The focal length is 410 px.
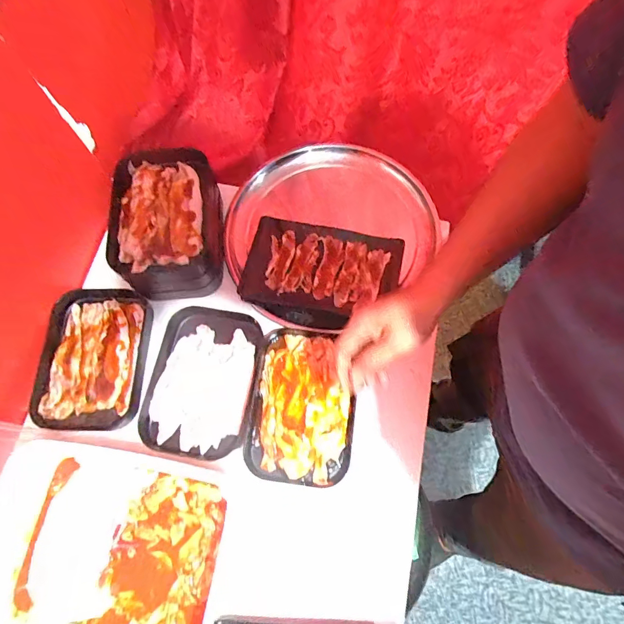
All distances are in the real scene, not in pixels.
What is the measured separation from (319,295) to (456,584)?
3.566ft

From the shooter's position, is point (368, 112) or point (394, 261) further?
point (368, 112)

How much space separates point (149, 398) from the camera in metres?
0.633

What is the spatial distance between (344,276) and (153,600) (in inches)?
20.60

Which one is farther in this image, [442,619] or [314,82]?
[442,619]

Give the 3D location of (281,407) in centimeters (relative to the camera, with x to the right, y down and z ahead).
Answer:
(-4.6, 14.2, 60.2)

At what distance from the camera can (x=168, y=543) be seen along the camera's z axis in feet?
1.833

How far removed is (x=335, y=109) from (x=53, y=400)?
722mm

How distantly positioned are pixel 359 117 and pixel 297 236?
337mm

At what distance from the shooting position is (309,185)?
79.1 centimetres

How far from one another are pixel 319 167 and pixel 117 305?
0.438 meters

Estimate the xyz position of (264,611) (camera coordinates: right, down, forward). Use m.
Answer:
(-0.063, 0.391, 0.530)

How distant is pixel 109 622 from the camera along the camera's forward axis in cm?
53.0

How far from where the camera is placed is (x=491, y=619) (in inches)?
46.19

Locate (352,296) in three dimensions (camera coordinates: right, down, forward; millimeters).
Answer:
(64, -24, 634)

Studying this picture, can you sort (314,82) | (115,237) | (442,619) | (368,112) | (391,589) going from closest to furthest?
(391,589) < (115,237) < (314,82) < (368,112) < (442,619)

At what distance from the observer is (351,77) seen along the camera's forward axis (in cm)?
76.2

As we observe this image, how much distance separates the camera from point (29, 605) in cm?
55.0

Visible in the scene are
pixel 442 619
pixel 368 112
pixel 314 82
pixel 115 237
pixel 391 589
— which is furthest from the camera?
pixel 442 619

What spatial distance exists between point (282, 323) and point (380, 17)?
1.753 ft

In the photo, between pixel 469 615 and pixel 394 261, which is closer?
pixel 394 261

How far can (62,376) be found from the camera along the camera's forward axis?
63.8cm

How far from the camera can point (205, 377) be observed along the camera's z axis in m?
0.625
